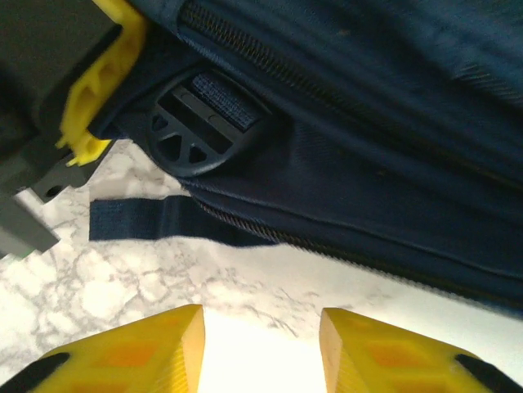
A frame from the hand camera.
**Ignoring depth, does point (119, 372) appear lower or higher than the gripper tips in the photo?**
In the photo, point (119, 372) appears lower than the gripper tips.

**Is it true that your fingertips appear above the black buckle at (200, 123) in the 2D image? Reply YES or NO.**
NO.

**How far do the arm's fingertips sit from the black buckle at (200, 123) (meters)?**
The black buckle at (200, 123) is 0.06 meters away.

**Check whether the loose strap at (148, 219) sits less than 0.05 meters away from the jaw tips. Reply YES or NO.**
NO

